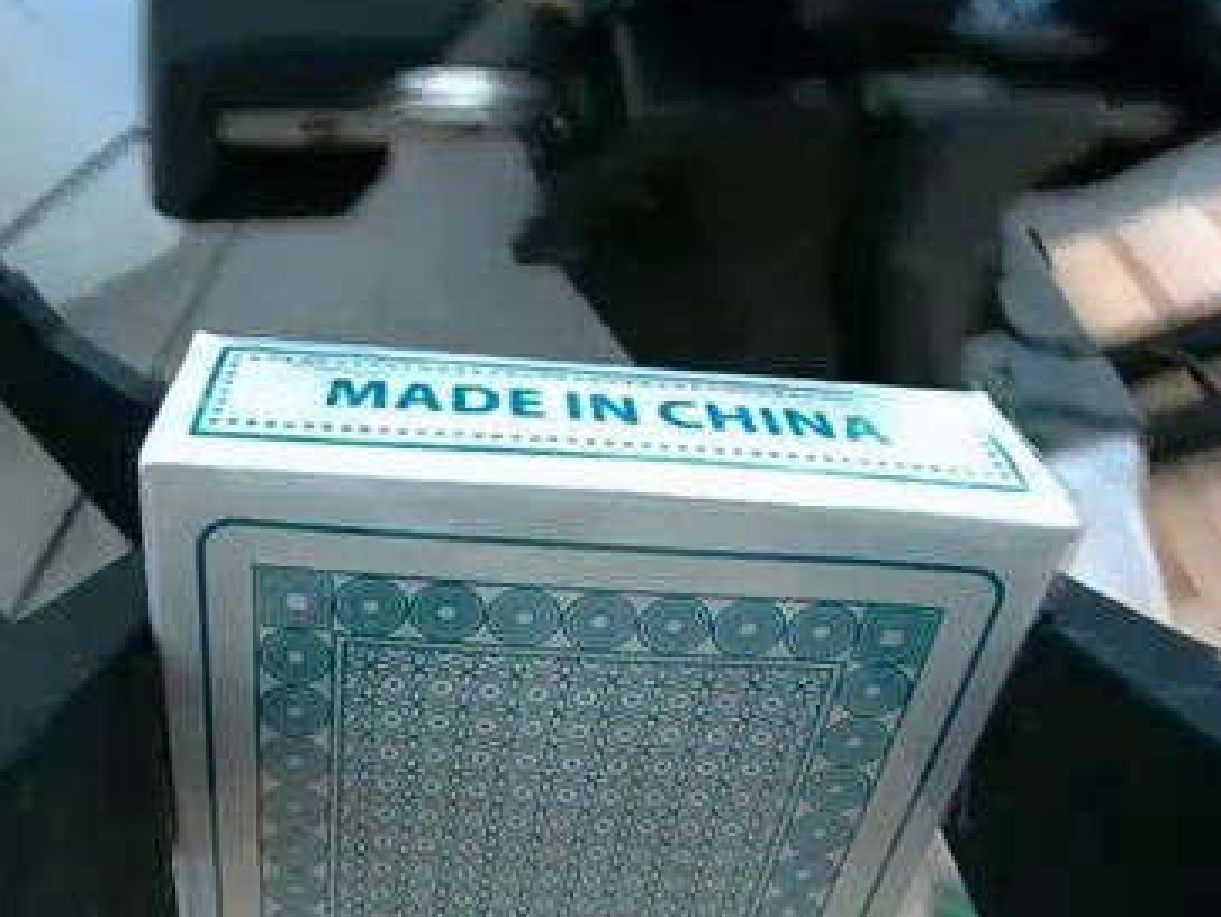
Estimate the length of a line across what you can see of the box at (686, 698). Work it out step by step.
Physical size ≈ 6.4 cm
Endpoints: (166, 665), (980, 718)
Size in the image = sqrt((980 - 166)^2 + (718 - 665)^2) = 816 px
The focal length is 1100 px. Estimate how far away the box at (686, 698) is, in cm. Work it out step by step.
Distance from the camera = focal length * physical size / size in the image = 1100 * 6.4 / 816 = 8.6 cm
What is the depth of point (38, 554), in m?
3.087
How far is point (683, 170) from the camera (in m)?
0.150
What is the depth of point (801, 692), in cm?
8.5
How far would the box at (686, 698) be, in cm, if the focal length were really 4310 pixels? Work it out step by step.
Distance from the camera = focal length * physical size / size in the image = 4310 * 6.4 / 816 = 33.8 cm
